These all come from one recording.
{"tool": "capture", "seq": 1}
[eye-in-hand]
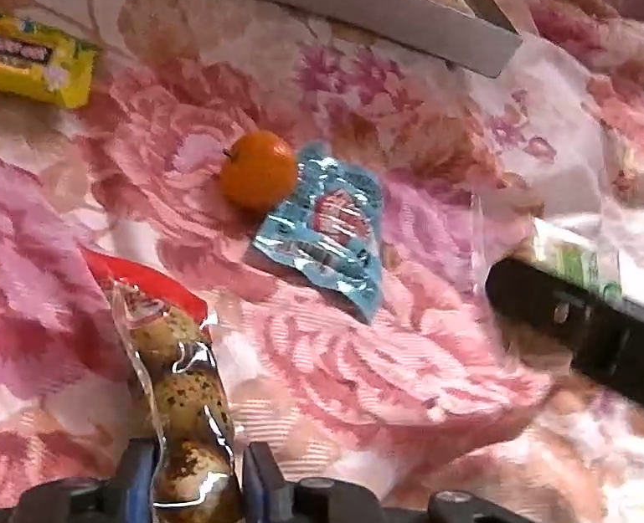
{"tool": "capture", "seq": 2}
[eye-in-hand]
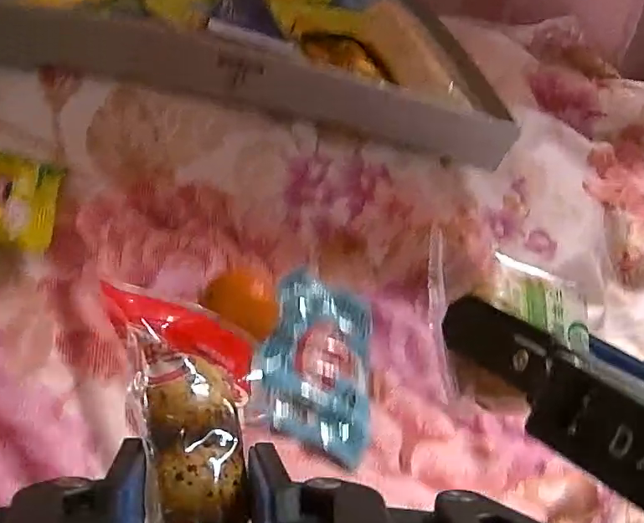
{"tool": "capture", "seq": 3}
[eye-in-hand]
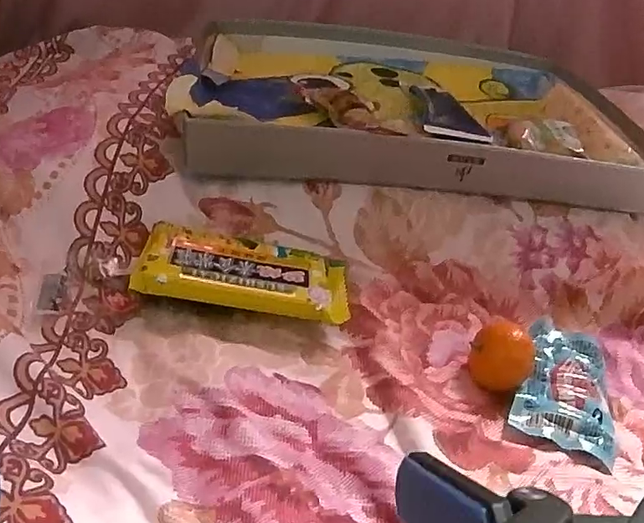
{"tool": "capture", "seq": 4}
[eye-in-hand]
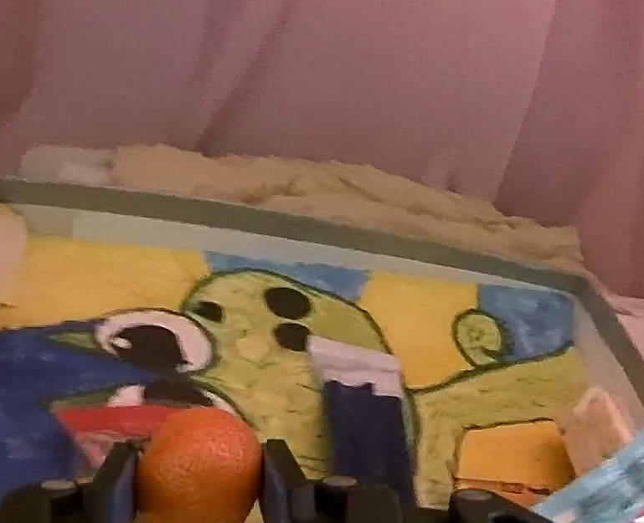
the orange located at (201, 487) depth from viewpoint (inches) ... 5.1
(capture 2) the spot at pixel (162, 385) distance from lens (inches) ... 5.7
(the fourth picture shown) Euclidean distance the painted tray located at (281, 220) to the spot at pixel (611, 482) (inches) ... 8.4
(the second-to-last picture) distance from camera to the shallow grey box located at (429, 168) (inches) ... 14.6
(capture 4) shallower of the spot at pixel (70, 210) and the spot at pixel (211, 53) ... spot at pixel (70, 210)
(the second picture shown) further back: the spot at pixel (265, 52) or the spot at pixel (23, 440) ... spot at pixel (265, 52)
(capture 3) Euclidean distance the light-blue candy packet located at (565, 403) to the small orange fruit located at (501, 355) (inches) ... 1.7
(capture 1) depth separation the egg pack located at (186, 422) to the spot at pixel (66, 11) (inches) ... 5.4
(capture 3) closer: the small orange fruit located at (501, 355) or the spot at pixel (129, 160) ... small orange fruit located at (501, 355)
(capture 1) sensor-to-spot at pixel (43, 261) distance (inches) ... 8.1
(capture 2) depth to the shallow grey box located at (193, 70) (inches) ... 11.5
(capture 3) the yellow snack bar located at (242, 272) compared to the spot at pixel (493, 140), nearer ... yellow snack bar located at (242, 272)
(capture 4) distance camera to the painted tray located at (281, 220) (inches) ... 12.8
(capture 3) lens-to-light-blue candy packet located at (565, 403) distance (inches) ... 11.8
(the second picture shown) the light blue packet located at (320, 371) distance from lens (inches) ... 10.7
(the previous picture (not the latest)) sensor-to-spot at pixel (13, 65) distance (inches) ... 20.6
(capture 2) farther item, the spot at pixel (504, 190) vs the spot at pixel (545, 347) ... spot at pixel (504, 190)
